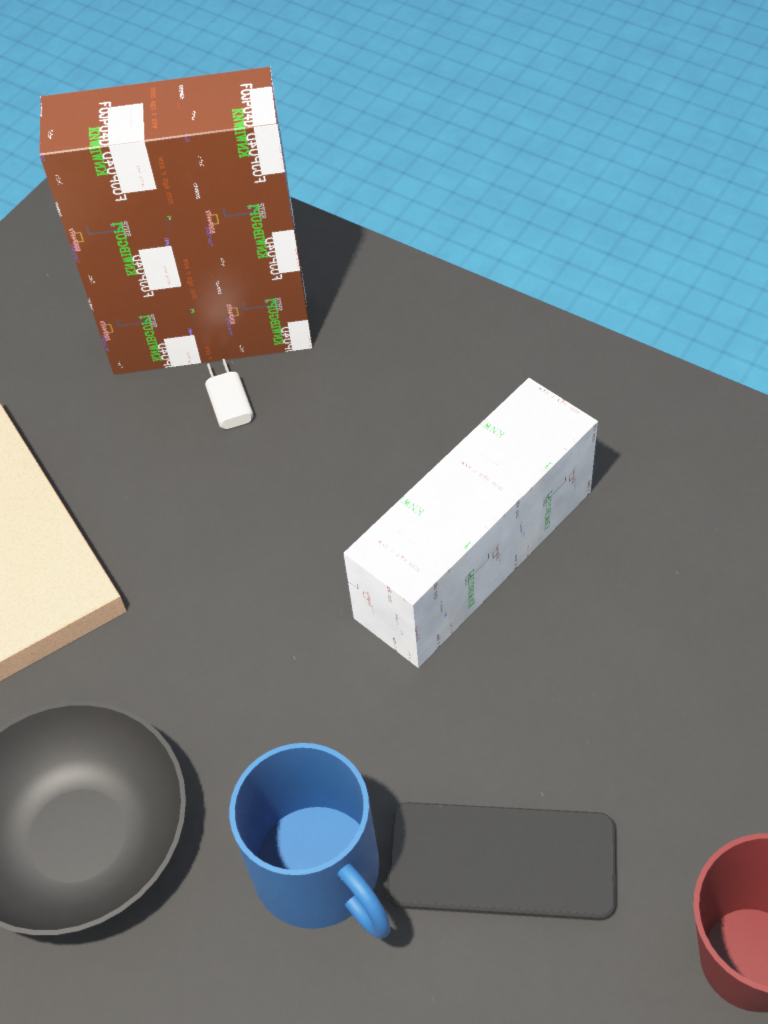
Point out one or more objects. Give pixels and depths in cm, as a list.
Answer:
- phone (502, 861): 89.1 cm
- charger (228, 399): 110.3 cm

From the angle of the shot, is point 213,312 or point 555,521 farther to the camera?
point 213,312

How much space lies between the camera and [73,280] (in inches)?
47.54

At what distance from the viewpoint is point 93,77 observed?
2349 mm

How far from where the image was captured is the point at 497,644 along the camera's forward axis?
98.7 cm

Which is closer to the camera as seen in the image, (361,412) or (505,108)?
(361,412)

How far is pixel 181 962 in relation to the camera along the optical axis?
876mm

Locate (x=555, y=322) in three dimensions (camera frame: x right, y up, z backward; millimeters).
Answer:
(138, 153, -1149)

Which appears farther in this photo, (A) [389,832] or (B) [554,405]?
(B) [554,405]

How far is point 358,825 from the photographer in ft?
3.000

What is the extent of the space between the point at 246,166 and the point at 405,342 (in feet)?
0.726

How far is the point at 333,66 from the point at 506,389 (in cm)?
138.1

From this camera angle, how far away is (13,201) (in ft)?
7.199

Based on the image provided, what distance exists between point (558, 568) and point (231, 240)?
33.6cm

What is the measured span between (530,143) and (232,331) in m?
1.208

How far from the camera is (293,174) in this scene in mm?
2190

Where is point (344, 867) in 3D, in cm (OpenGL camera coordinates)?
(-2.3, -20.4, -81.9)

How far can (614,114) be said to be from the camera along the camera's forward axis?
2222 mm
